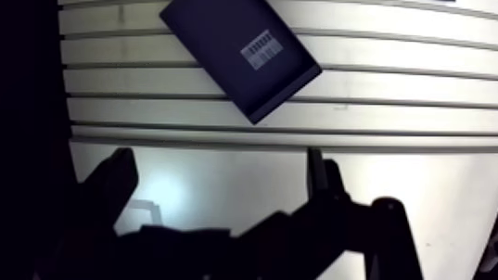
Input: I'm curious how wide the white barcode label at (263, 47) is. Use a full sentence.
Output: Measured across, the white barcode label at (263, 47) comes to 5 centimetres.
